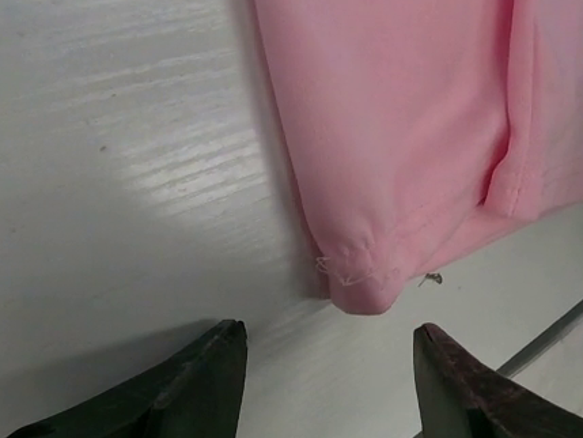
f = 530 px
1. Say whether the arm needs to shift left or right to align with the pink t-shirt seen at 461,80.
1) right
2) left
1)
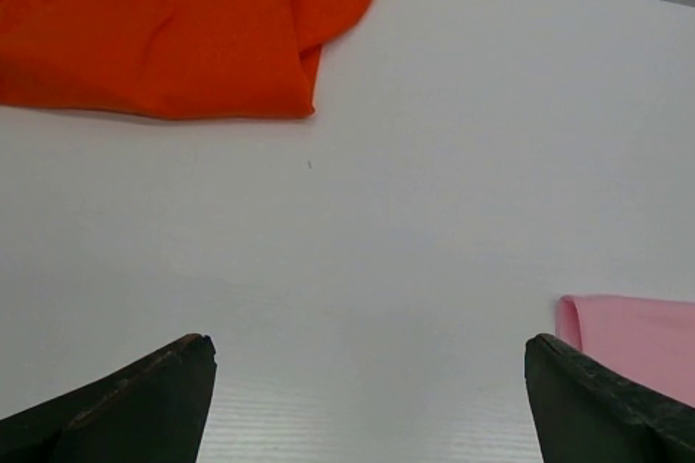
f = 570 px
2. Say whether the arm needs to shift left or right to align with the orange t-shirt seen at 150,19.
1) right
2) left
2)
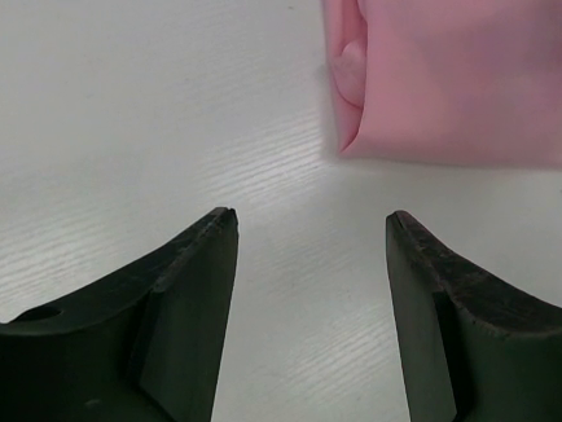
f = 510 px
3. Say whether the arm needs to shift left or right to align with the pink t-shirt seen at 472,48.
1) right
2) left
1)
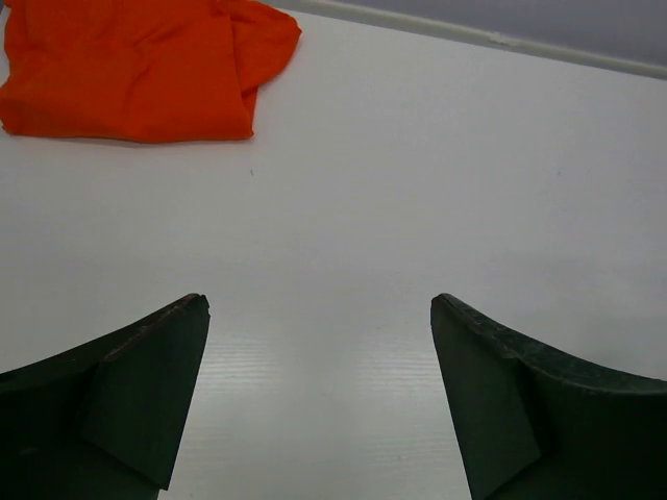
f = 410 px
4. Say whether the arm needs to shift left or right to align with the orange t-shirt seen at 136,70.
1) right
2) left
2)
